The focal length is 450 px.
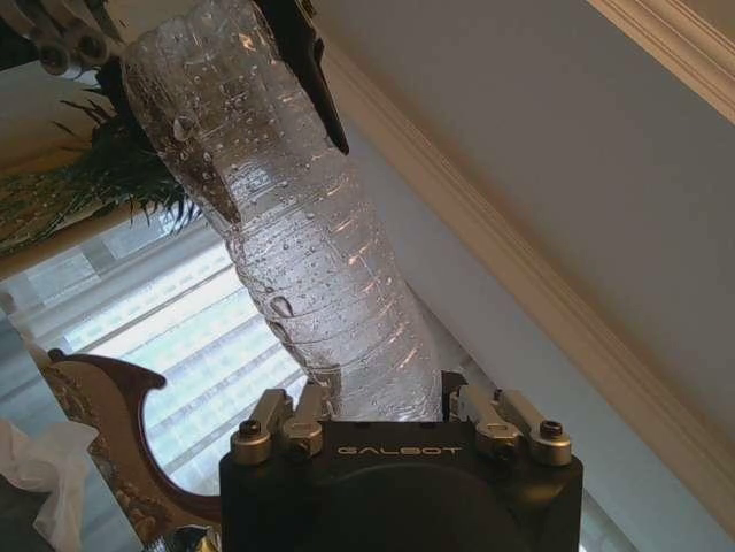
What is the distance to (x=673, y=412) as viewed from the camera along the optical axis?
5.690 feet

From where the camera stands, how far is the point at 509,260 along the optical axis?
189.6cm

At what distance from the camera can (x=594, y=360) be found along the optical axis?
178.3 cm

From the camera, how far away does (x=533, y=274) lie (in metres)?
1.881

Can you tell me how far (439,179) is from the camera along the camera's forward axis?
6.503 feet

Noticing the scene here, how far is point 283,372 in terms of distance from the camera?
2.393 m

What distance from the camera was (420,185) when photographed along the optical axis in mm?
1974

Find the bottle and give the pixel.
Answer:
(293, 229)

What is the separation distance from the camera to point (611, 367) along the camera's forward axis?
1775mm
